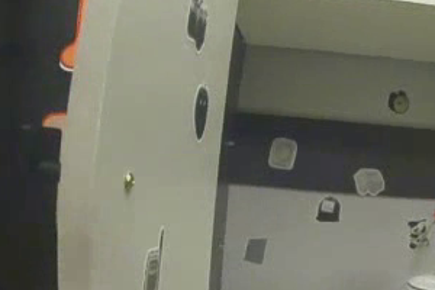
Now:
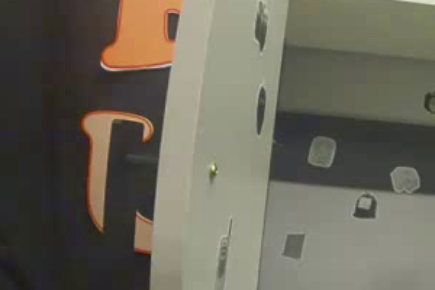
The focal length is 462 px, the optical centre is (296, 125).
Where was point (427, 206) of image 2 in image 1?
[392, 209]
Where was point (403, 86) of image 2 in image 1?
[367, 85]
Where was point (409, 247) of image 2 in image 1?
[374, 251]
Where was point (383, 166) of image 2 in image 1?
[346, 167]
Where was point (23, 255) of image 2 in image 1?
out of view
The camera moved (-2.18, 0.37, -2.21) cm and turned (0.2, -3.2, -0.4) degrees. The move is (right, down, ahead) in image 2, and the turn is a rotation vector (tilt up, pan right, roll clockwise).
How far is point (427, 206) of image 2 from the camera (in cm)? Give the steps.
Same point in image 1: (392, 209)
Lens distortion: too large to triangulate
Depth by eye ≈ 68.6 cm
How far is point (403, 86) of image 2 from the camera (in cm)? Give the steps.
Same point in image 1: (367, 85)
Lens distortion: too large to triangulate
Depth by eye ≈ 70.7 cm
